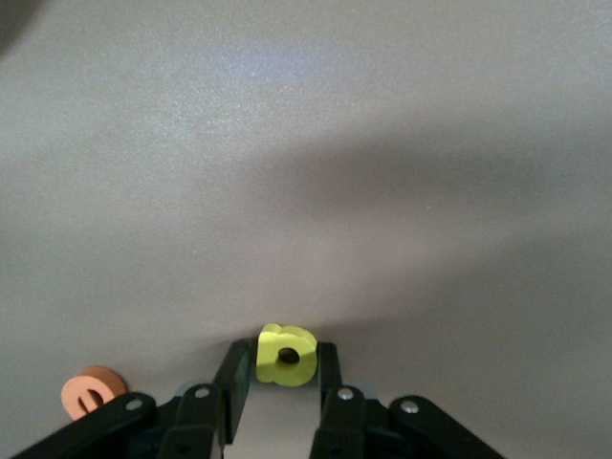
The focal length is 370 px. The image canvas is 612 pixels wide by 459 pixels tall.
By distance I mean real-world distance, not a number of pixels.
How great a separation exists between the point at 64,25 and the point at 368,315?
0.159m

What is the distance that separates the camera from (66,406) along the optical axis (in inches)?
6.44

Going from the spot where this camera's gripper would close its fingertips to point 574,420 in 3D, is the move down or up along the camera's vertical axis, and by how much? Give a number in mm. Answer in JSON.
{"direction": "down", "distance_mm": 19}

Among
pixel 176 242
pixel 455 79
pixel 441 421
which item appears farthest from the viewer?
pixel 176 242

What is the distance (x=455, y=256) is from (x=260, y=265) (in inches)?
3.00

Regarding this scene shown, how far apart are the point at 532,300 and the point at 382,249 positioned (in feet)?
0.204

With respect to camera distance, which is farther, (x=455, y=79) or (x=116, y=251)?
(x=116, y=251)

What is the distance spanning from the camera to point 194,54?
0.133 meters

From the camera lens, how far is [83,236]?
15.2 centimetres

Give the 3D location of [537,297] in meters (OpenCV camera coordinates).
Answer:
(0.089, 0.026, 0.143)

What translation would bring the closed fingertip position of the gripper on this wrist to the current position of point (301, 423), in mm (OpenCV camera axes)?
(8, 26, 0)

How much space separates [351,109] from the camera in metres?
0.133

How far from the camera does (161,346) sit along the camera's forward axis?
6.32 inches

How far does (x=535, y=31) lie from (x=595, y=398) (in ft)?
0.472

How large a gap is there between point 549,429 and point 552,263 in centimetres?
7.4

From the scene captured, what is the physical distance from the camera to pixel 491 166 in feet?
0.438

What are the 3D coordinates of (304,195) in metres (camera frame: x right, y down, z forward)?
(-0.001, -0.014, 0.141)

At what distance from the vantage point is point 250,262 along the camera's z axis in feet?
0.488

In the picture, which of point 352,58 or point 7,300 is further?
point 7,300

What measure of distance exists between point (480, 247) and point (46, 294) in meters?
0.181

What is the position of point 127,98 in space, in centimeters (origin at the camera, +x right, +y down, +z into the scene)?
(-6.8, -5.0, 13.8)

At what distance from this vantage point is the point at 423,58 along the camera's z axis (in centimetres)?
12.7

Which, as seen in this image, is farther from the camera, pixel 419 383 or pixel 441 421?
pixel 419 383

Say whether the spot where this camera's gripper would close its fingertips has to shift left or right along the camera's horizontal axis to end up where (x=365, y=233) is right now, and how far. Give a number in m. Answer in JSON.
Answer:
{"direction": "right", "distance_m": 0.033}

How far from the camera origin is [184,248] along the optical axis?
15.0 centimetres

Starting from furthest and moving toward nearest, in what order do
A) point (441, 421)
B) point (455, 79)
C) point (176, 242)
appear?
point (176, 242) > point (455, 79) > point (441, 421)

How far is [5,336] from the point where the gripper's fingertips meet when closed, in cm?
12.7
